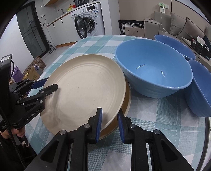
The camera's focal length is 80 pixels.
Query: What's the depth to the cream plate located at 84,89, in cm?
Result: 16.9 cm, roughly.
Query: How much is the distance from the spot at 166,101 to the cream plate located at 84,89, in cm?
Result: Just about 19.4 cm.
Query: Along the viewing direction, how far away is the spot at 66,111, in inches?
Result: The depth is 5.8 in.
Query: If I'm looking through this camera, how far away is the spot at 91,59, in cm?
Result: Roughly 18.8 cm.
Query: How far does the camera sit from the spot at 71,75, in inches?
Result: 7.5 in from the camera.
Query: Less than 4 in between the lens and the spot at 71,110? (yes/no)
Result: no
